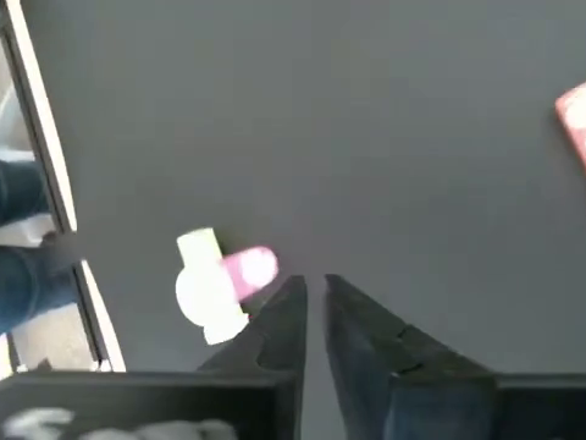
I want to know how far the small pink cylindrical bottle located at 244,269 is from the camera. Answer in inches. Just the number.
8.2
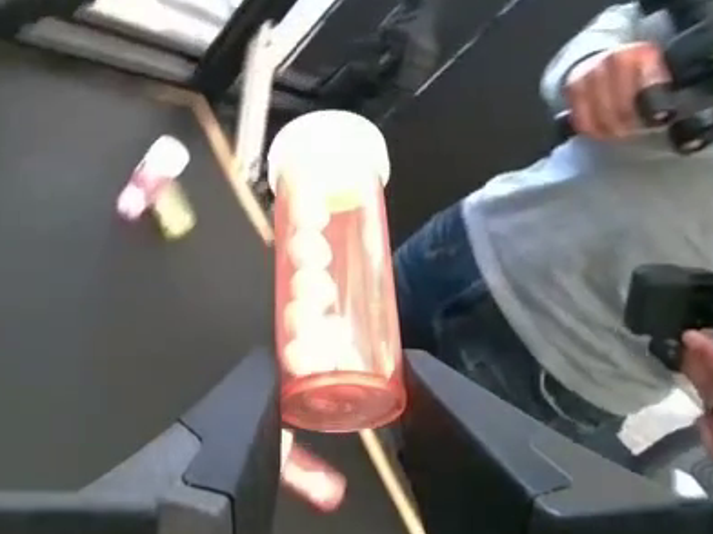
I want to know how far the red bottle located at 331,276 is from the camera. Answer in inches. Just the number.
4.3
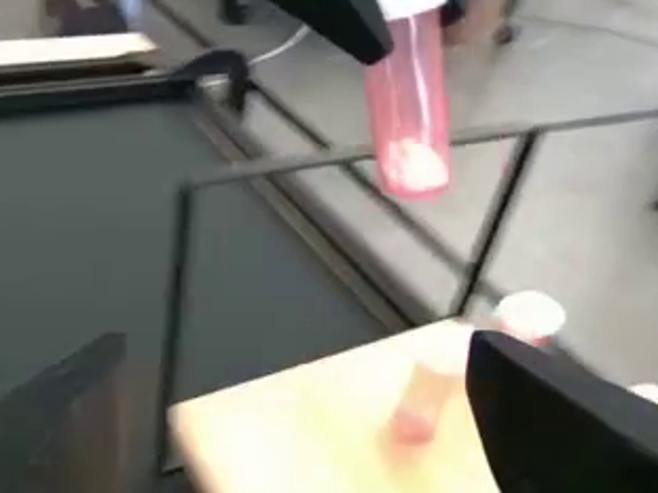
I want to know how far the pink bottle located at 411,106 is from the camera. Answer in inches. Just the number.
7.9
